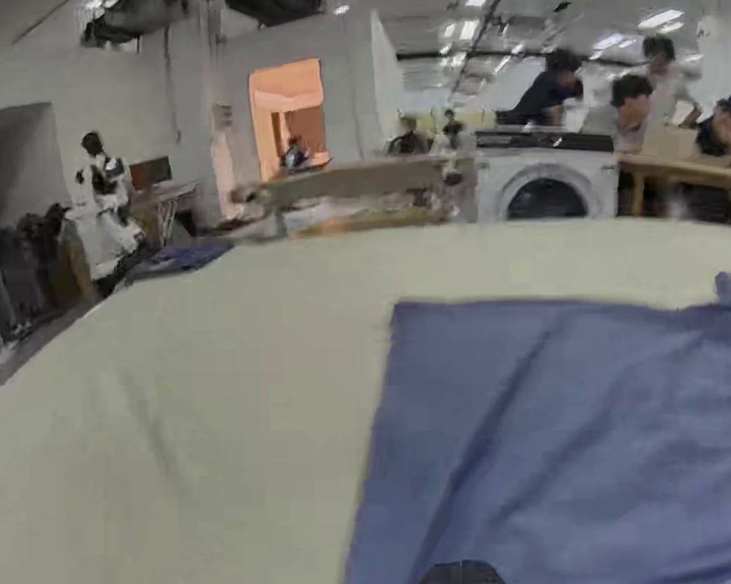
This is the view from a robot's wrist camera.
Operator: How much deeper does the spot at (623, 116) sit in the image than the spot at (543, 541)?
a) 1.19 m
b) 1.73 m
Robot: b
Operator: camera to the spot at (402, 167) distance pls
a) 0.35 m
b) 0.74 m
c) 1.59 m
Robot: c
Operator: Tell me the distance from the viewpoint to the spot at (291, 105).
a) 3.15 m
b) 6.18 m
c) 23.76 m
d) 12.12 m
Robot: b
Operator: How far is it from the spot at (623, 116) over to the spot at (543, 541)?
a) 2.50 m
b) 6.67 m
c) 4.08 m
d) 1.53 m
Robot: a
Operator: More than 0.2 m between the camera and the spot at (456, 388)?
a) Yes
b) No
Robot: a
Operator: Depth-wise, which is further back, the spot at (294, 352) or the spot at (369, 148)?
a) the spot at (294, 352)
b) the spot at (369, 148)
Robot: b
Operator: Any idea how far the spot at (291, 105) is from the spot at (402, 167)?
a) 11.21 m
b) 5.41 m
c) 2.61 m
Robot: b
